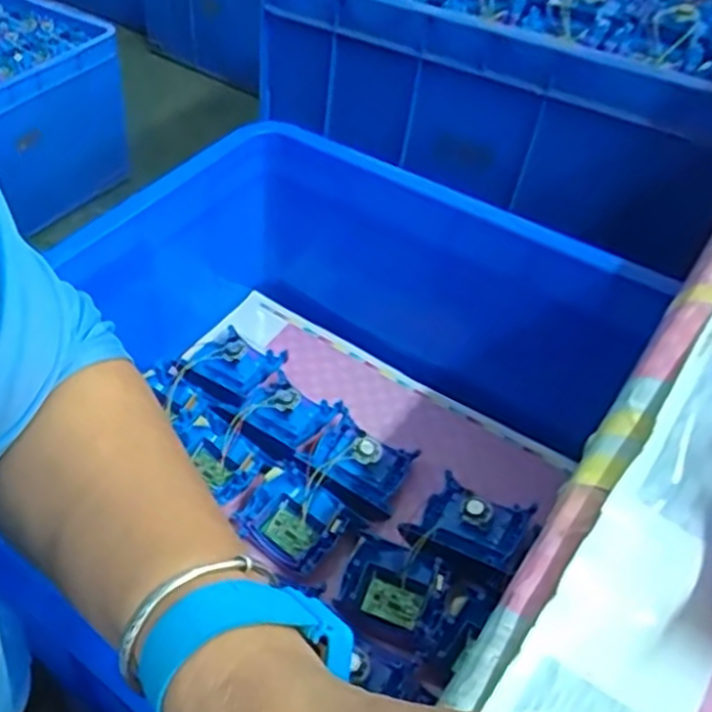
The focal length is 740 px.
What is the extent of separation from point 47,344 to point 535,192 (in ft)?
2.157

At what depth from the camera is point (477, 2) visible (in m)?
0.805

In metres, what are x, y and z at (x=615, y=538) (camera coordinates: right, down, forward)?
(0.100, 0.073, 0.314)

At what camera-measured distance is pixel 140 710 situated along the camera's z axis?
347 mm

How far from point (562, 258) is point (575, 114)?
0.221 meters

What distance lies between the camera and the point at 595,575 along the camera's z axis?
0.301 meters

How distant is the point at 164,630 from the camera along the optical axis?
0.226 metres

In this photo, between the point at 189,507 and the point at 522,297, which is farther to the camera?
the point at 522,297

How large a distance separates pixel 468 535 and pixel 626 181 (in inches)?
15.32

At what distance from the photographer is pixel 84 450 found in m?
0.283

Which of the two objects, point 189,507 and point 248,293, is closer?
point 189,507

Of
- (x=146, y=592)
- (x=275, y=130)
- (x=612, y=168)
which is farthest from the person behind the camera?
(x=612, y=168)

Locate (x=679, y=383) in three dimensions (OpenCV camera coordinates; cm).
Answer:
(14.7, 1.3, 37.5)

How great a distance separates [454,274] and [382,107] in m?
0.277

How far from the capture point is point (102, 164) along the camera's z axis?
1634mm

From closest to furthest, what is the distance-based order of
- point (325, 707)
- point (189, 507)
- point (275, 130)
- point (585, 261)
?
point (325, 707) → point (189, 507) → point (585, 261) → point (275, 130)

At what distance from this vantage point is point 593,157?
2.574 feet

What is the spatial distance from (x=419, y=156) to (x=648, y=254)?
14.33 inches

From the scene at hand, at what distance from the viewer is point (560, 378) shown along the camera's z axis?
0.700m

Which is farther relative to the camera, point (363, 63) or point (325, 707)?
point (363, 63)

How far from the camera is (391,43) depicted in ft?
2.591

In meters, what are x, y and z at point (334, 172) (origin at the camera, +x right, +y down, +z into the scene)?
(-0.023, -0.168, 0.689)

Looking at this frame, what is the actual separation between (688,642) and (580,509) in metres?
0.062
